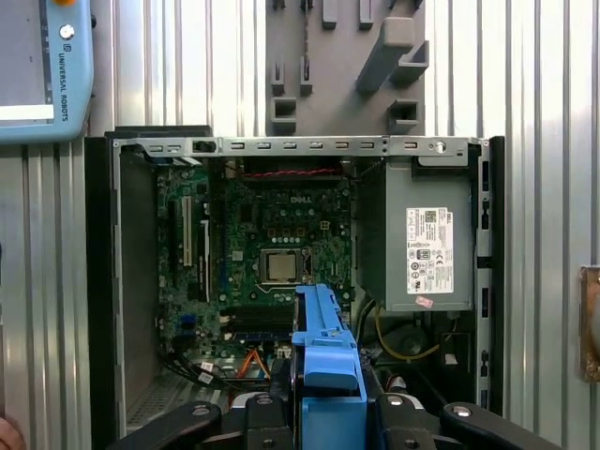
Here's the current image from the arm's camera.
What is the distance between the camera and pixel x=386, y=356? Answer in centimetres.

About 47.7 centimeters.

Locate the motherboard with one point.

x=267, y=254

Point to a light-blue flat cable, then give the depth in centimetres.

Light-blue flat cable not visible.

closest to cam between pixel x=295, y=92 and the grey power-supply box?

The grey power-supply box.

